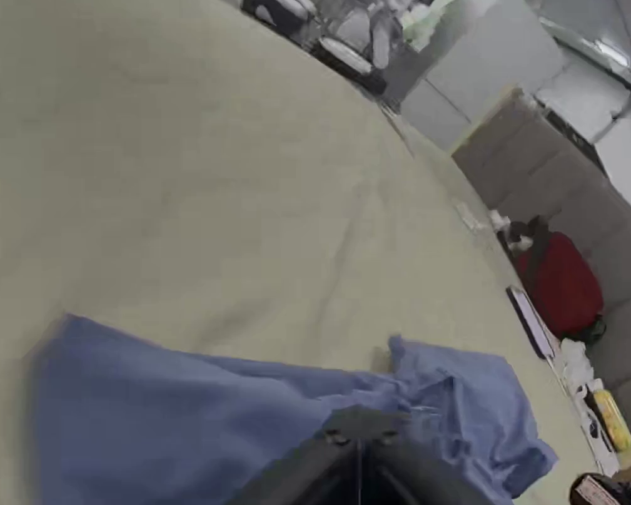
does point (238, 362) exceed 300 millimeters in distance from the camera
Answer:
No
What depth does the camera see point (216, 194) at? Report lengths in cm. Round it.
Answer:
29 centimeters
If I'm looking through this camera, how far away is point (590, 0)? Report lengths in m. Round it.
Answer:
4.60 meters
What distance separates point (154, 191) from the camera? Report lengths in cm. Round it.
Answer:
25 centimeters
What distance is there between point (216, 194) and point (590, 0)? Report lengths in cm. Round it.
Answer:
877 centimeters
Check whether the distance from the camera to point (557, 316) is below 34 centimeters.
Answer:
No
